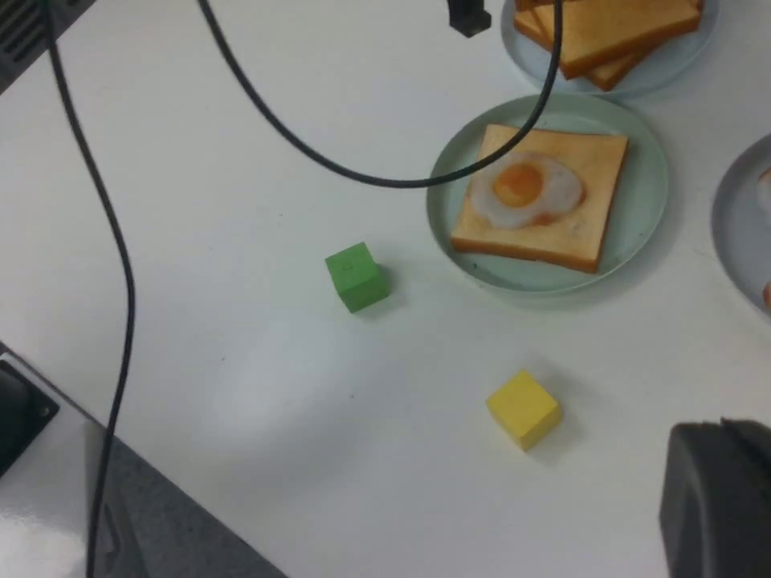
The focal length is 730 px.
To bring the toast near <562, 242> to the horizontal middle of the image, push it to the left.
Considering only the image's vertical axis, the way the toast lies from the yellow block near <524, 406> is up.
